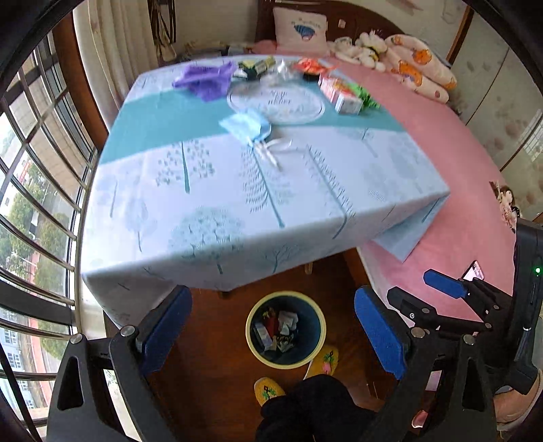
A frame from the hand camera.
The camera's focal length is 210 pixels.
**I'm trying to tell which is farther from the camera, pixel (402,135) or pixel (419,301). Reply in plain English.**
Pixel (402,135) is farther.

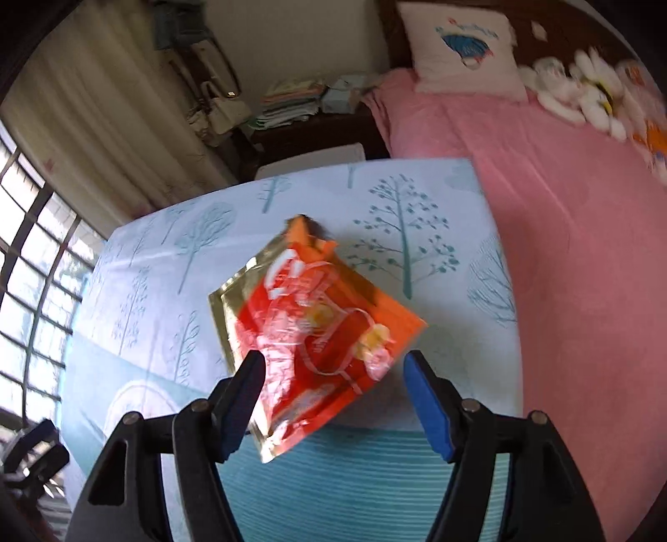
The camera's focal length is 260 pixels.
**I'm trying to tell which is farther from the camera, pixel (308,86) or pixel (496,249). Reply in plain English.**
Pixel (308,86) is farther.

